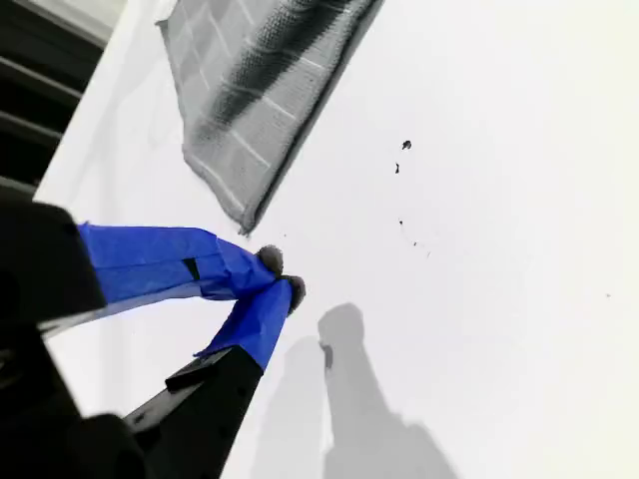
Which is nearer to us in this shot, the spot at 358,224 or the spot at 170,225? Use a full sentence.
=> Checking the spot at 358,224 against the spot at 170,225, the one with less depth is the spot at 358,224.
I'm trying to tell which is farther from the camera, the spot at 337,460 or the spot at 432,436. Use a full sentence.
=> Seen from the camera, of the spot at 337,460 and the spot at 432,436 the further one is the spot at 337,460.
Taking 6.8 centimeters as the threshold, is the spot at 459,362 beyond it from the camera?
=> Yes.
So how far away from us is the spot at 561,92 in this picture? [cm] Use a full sentence.
=> In this image, the depth of the spot at 561,92 is roughly 11.8 centimeters.
Looking at this photo, what's the depth of the spot at 611,178? [cm] Use a full sentence.
=> The camera sees the spot at 611,178 at a depth of 10.4 centimeters.
